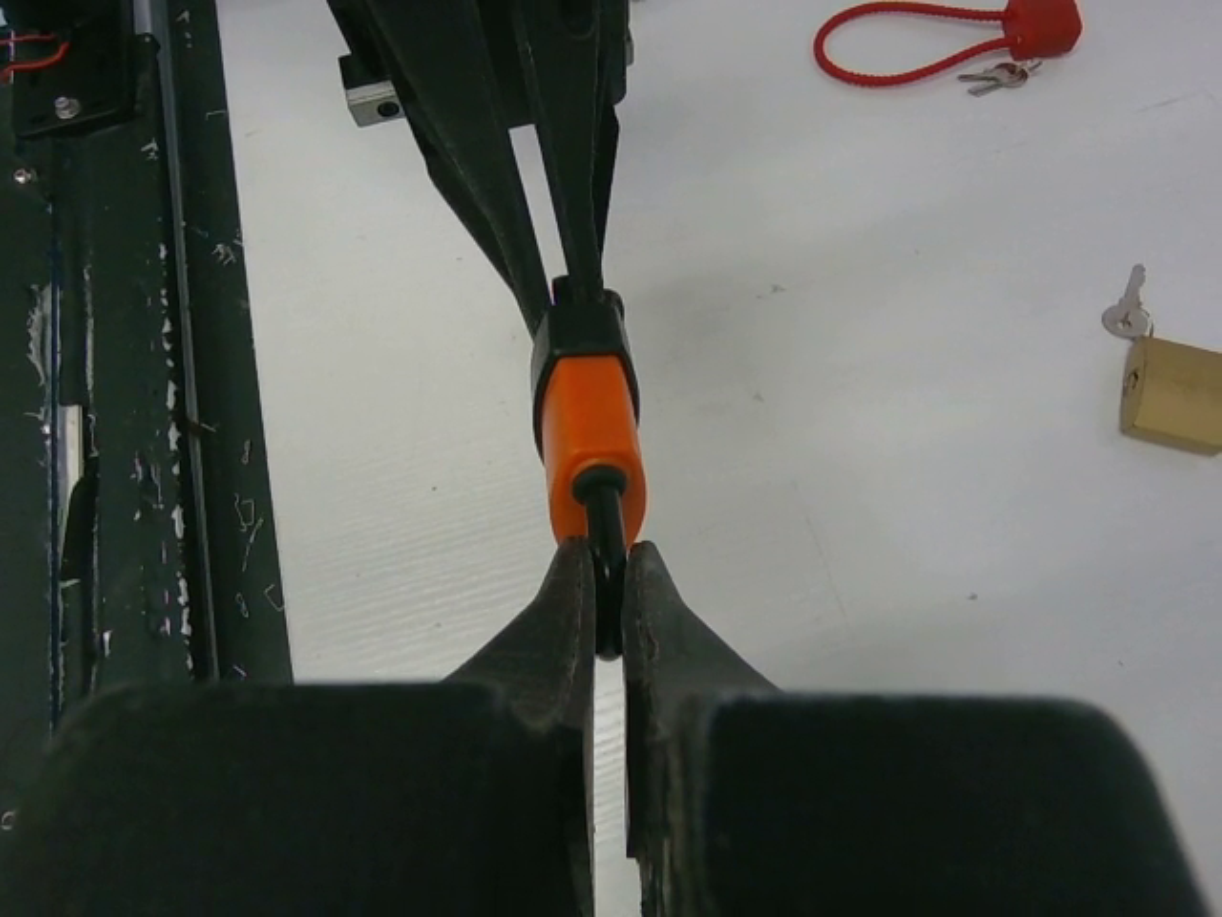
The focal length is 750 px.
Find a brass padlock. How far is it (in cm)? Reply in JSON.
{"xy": [1169, 394], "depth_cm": 33.0}
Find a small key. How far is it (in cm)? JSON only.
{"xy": [1127, 302], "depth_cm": 36.2}
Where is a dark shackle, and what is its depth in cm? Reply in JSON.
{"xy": [604, 512], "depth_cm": 14.1}
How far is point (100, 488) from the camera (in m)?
0.36
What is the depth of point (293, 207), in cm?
41.8
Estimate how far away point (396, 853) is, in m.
0.03
